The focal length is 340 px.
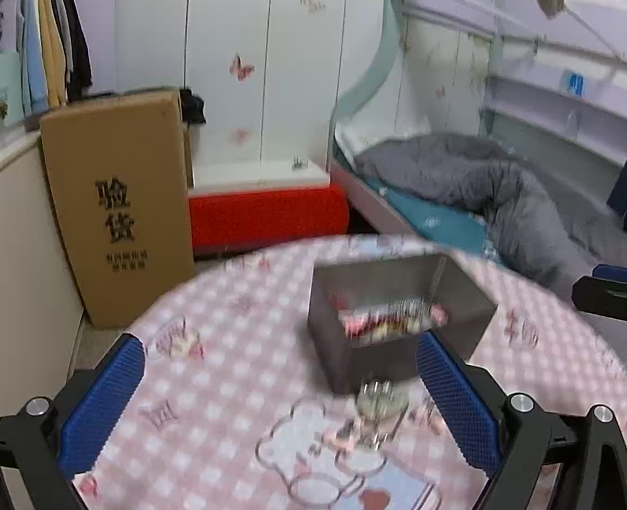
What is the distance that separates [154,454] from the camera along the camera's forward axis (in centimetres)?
18.5

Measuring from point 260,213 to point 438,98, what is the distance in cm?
132.4

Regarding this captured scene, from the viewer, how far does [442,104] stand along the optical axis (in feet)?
6.096

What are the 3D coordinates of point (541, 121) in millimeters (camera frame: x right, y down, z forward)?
(1376, -753, 1553)

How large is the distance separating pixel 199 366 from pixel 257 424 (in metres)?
0.072

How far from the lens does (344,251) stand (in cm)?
42.7

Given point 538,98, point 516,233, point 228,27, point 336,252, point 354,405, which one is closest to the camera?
point 354,405

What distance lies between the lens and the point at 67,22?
79.0 centimetres

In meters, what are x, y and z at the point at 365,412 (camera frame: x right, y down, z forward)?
(0.042, 0.120, 0.238)

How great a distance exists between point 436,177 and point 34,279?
1462 millimetres

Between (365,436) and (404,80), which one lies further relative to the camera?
(404,80)

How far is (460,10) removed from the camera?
4.901 feet

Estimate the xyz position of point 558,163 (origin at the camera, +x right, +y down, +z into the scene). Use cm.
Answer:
(144.4, -50.0, 153.4)

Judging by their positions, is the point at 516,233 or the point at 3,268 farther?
the point at 516,233

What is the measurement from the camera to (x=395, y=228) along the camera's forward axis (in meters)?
1.288

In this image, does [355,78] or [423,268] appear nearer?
[423,268]

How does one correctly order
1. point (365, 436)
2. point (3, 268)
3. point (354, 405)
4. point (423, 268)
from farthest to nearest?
point (3, 268)
point (423, 268)
point (354, 405)
point (365, 436)

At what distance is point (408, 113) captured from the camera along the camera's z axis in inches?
71.61

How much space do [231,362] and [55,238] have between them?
96.0 centimetres

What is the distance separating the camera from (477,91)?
6.168 ft

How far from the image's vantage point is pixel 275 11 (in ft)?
4.274

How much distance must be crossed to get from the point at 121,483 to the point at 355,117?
6.024ft

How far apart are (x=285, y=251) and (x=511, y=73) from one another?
2.154 m
